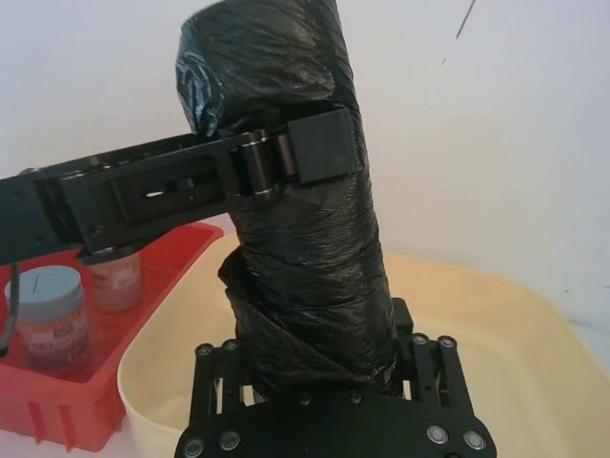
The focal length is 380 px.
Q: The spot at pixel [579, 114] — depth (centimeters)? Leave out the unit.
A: 39.3
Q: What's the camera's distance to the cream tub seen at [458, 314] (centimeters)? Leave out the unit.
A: 43.6
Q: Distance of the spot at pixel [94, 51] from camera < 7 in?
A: No
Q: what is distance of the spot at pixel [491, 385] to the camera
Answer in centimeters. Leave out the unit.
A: 37.3
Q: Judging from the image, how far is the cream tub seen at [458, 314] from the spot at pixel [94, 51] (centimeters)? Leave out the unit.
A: 53.0
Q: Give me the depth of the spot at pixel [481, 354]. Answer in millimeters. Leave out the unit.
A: 411
